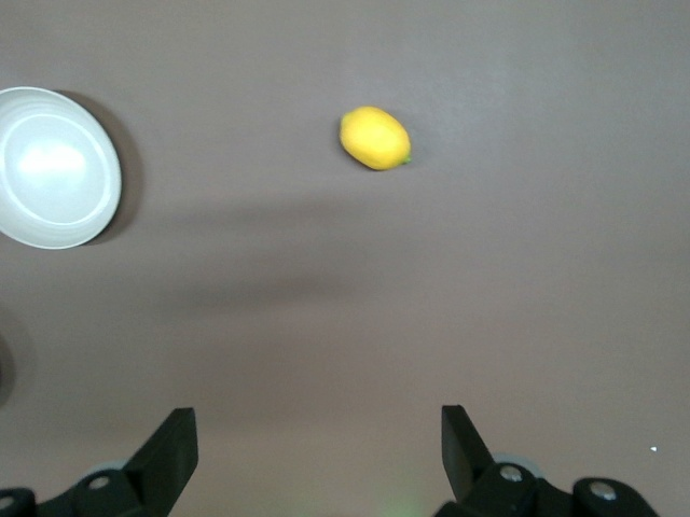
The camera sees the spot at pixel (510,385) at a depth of 58 centimetres.
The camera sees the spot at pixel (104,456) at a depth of 63 centimetres.
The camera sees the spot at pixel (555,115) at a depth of 50 centimetres.
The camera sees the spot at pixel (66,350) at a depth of 59 centimetres.
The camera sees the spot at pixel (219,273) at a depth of 56 centimetres.
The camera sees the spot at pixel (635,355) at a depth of 57 centimetres.
